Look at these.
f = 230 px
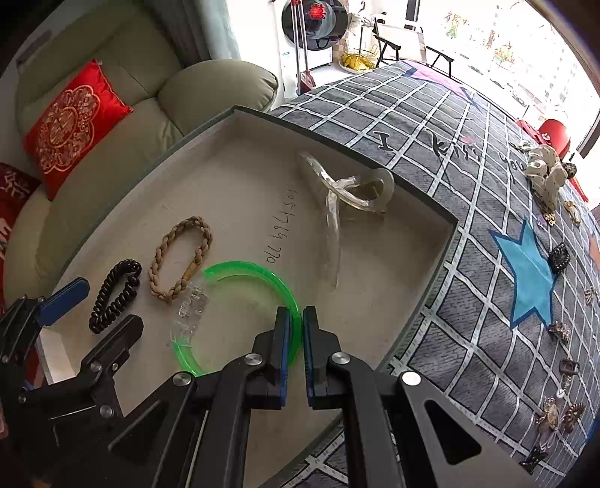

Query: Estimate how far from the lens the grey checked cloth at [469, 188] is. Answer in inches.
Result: About 6.6 inches from the camera.
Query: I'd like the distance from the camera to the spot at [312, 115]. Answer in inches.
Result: I'd estimate 8.5 inches.
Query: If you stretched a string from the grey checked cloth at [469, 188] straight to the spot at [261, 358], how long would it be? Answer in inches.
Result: 8.9 inches
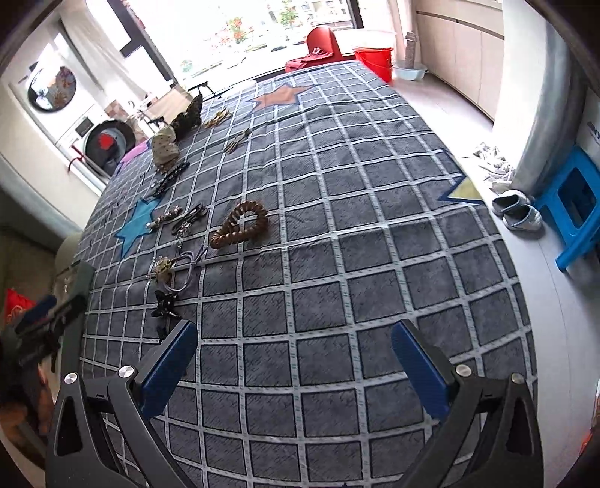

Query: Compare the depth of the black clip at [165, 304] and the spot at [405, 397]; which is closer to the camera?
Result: the spot at [405, 397]
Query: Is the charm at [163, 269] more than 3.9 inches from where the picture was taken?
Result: Yes
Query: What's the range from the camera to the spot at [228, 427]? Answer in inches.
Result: The depth is 5.4 inches.
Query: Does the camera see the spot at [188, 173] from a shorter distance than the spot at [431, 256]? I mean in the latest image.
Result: No
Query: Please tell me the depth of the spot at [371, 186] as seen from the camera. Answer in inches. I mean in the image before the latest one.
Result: Maybe 5.2 inches.
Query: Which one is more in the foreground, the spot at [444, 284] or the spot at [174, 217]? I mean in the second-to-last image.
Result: The spot at [444, 284].
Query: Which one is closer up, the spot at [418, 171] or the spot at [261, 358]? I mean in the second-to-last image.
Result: Going with the spot at [261, 358].
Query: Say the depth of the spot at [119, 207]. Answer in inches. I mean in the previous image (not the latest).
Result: 5.7 inches or so.
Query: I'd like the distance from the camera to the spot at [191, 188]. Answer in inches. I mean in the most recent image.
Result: Approximately 11.4 inches.
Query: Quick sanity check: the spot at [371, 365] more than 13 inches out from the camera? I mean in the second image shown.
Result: No
